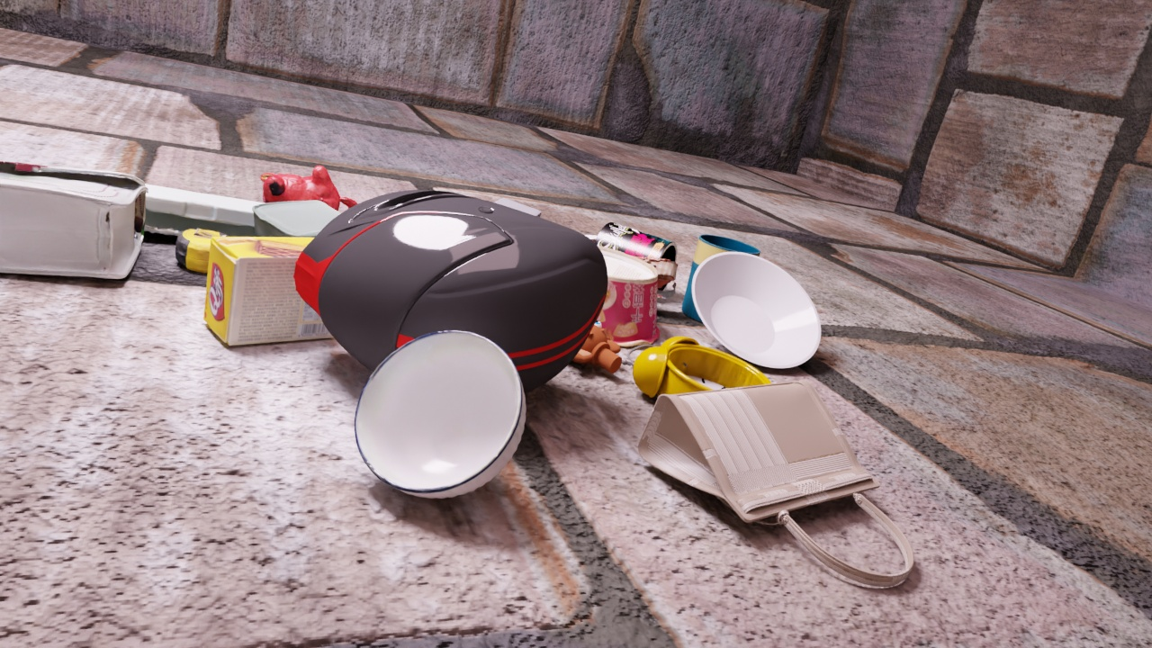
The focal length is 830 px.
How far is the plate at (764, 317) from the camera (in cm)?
102.2
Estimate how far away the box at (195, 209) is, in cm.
95.4
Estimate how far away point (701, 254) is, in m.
1.069
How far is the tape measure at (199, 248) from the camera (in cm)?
87.9
